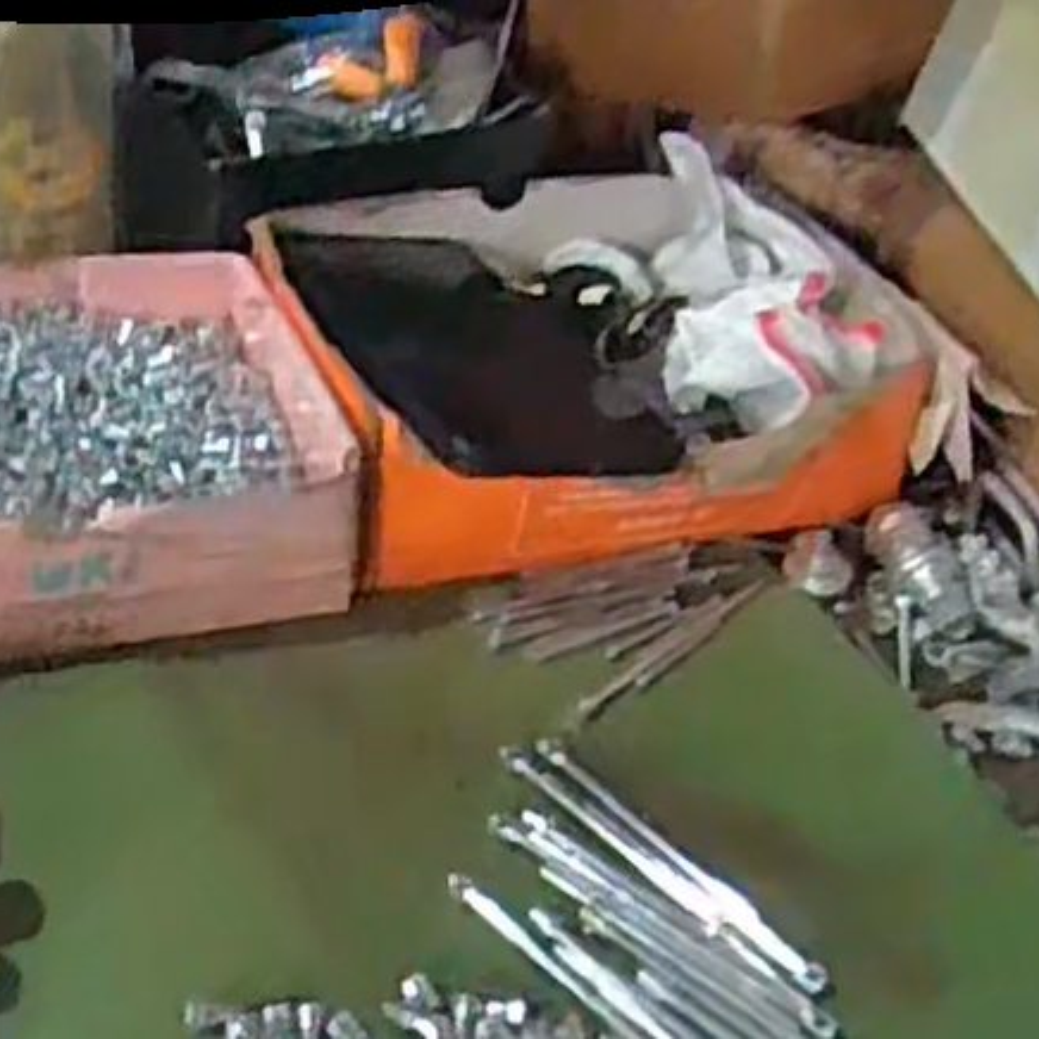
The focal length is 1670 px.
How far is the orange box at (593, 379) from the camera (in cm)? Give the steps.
Edge pixels: (363, 482), (969, 351)
True span ≈ 20.6 cm
Span in pixels = √((969 - 363)² + (482 - 351)²) = 620 px
Distance = focal length × true span / span in pixels = 1670 × 20.6 / 620 = 55.5 cm
